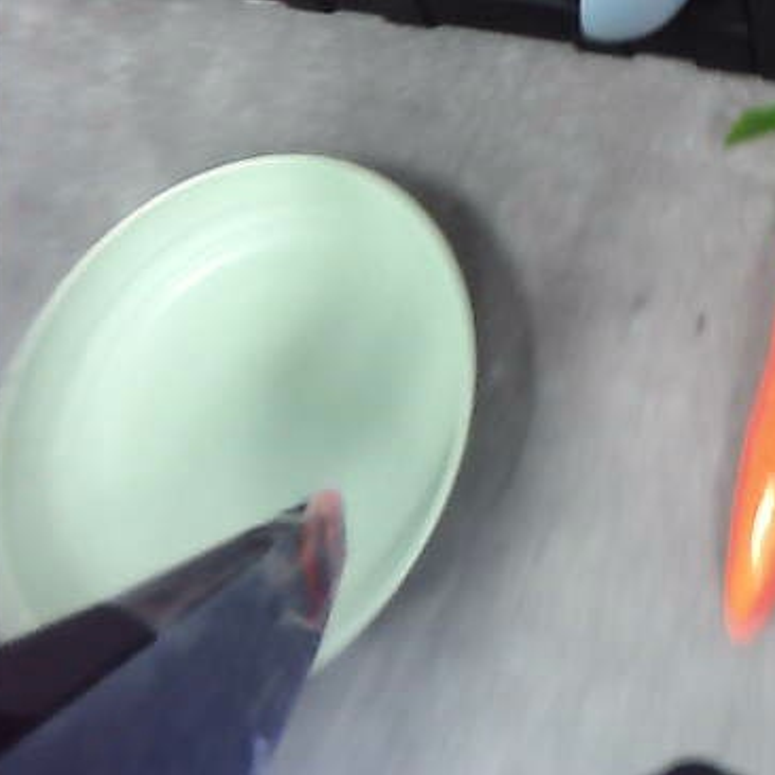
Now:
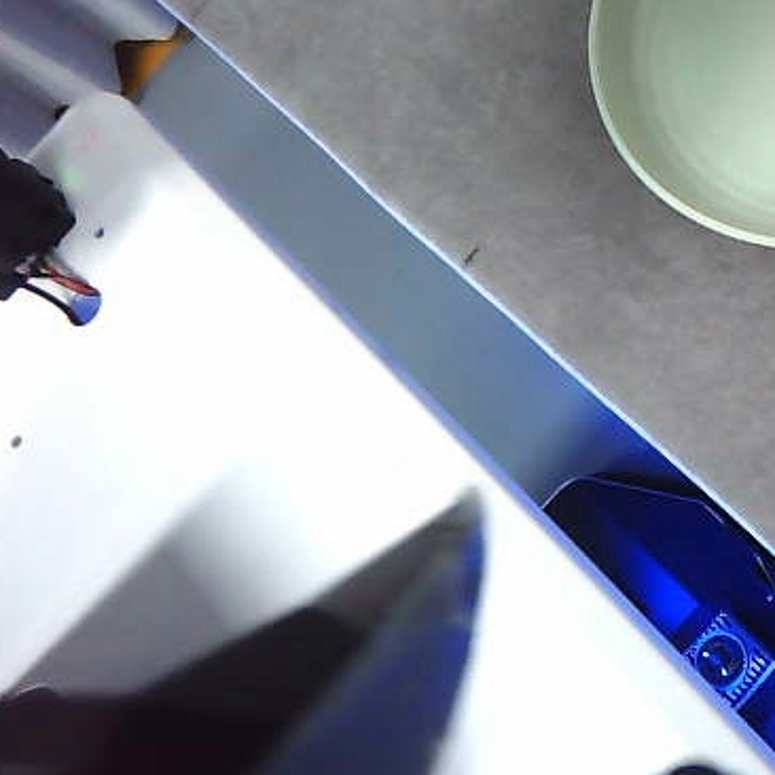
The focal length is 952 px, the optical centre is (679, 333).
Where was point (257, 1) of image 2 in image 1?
out of view
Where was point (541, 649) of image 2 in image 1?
out of view
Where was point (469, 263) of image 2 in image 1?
out of view
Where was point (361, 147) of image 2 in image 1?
out of view
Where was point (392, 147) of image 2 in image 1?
out of view
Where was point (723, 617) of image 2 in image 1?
out of view
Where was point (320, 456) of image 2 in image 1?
out of view
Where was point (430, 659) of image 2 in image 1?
on the gripper
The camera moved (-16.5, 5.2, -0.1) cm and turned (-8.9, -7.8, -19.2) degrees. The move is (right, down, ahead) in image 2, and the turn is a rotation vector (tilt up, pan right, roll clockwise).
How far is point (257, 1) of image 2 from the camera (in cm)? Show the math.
Match in image 1: out of view, so can't triangulate
Depth by eye: about 47.5 cm
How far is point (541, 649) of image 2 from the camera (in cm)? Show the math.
Match in image 1: out of view, so can't triangulate
Depth by eye: about 34.7 cm
